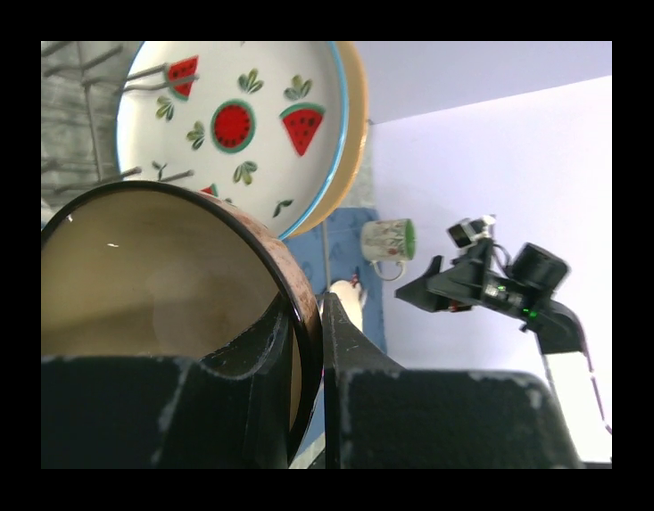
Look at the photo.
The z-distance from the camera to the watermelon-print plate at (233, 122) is 273 millimeters.
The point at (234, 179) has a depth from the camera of 275 millimeters.
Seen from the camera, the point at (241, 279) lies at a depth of 171 millimeters.
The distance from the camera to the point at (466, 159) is 873 millimeters.
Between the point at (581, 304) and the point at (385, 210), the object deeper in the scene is the point at (385, 210).
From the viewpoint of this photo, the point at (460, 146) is 876 millimeters away.
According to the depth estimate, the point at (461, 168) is 879 millimeters from the camera.
